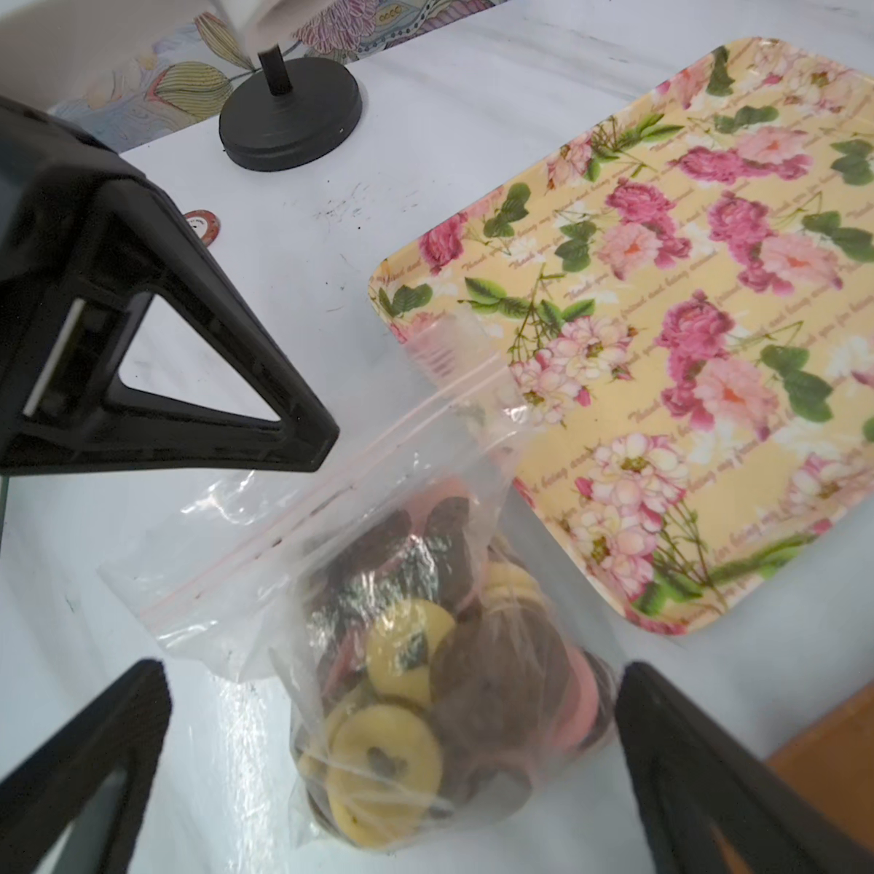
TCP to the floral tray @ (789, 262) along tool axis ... 18 centimeters
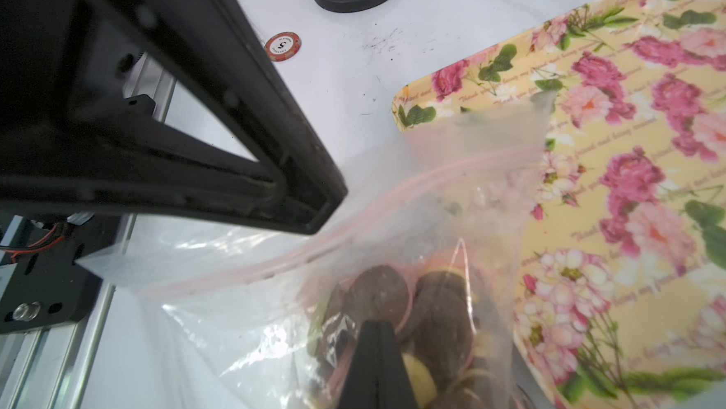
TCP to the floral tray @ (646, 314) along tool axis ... 3 centimeters
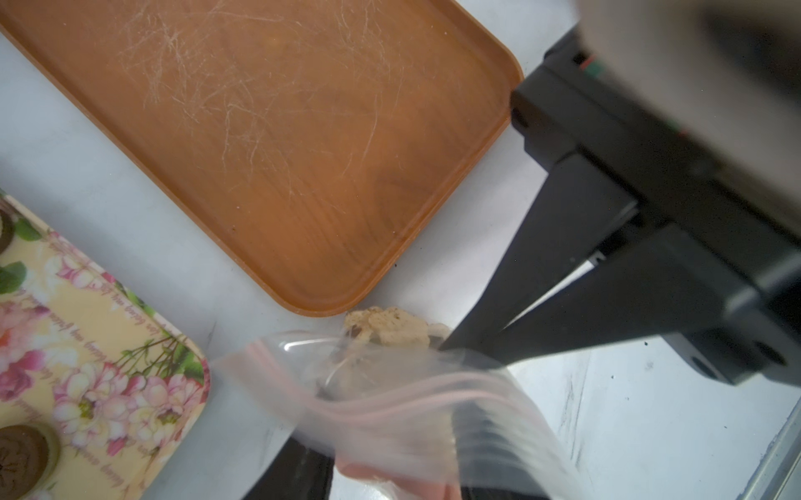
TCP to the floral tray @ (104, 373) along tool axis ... 4 centimeters
